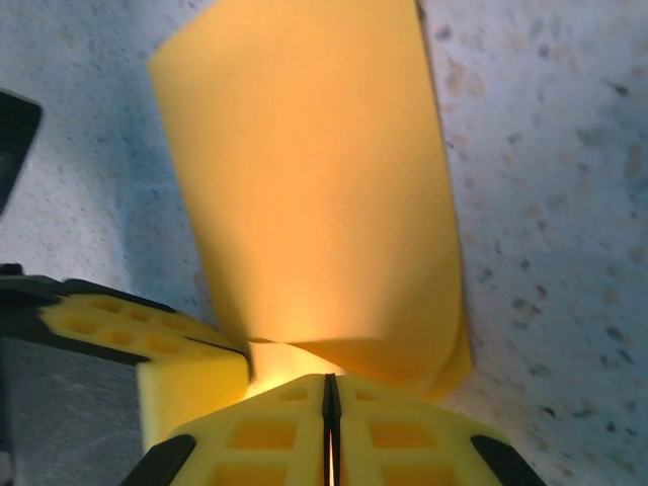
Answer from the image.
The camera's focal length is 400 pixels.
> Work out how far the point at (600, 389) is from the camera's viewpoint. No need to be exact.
3 inches.
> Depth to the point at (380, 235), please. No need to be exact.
4 inches.
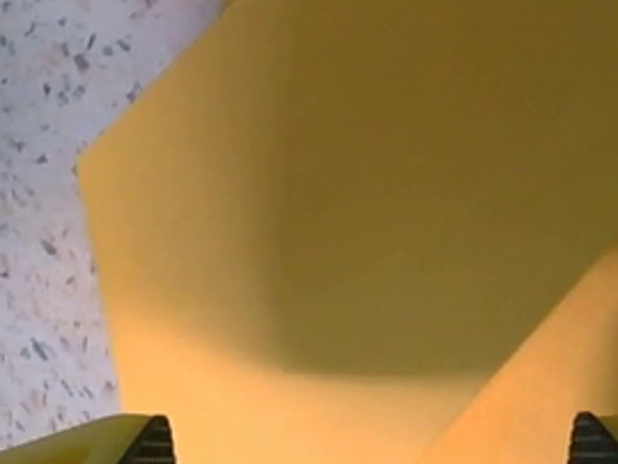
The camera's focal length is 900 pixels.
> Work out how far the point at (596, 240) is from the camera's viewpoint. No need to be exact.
3 inches.
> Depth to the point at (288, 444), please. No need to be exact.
5 inches.
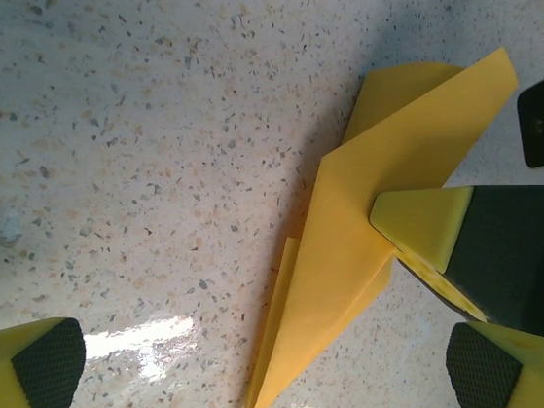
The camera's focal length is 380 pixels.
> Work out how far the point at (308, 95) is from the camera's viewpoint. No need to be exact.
7 inches.
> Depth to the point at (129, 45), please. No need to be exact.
5 inches.
